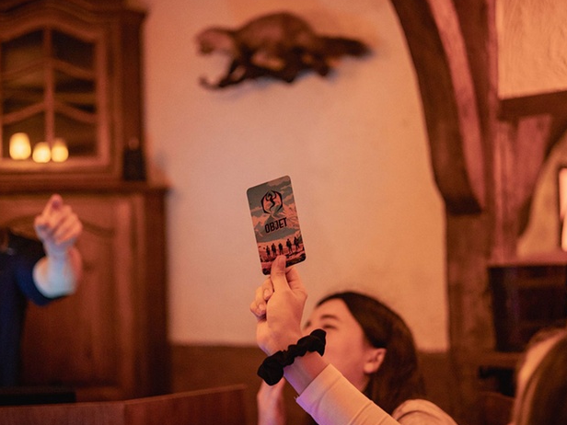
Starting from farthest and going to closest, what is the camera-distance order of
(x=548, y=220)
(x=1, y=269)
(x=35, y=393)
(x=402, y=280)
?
(x=548, y=220), (x=402, y=280), (x=1, y=269), (x=35, y=393)

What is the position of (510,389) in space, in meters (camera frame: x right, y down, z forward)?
(0.81, 0.63, 2.93)

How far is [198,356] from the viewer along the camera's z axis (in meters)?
4.40

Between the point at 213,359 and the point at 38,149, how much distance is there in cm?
144

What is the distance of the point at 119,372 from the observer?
13.6ft

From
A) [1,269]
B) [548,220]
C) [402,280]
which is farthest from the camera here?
[548,220]

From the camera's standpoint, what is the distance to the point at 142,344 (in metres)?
4.17

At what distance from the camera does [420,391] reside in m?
1.98

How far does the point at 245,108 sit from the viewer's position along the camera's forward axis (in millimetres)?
4326

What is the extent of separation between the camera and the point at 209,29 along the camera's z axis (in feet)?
14.1

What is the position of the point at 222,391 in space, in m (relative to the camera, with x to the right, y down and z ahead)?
(-0.16, 0.47, 2.15)

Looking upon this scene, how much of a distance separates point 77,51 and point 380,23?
162cm

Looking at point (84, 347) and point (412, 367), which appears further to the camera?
point (84, 347)

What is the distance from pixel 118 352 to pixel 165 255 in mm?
588

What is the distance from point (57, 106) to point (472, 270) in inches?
91.8

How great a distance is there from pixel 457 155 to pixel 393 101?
0.91 metres

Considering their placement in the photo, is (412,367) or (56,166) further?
(56,166)

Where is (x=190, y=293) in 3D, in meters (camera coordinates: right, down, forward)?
(-0.50, 0.44, 4.44)

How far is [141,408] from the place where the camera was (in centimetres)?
180

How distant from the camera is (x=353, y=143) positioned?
160 inches

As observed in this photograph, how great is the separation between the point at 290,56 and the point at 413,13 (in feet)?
4.11

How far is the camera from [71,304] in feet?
13.6
